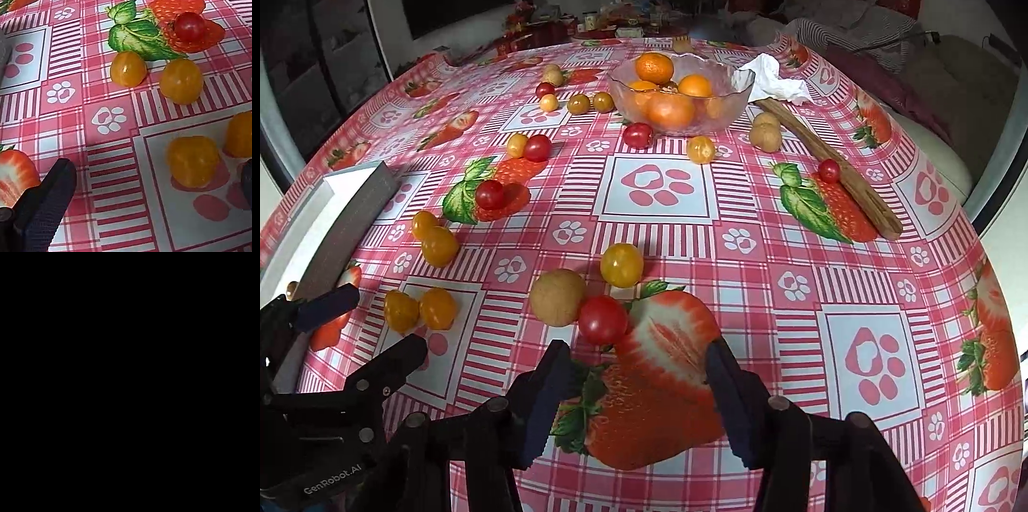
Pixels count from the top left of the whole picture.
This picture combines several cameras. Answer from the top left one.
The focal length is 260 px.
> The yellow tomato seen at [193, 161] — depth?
109 millimeters
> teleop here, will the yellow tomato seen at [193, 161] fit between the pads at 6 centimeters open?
Yes
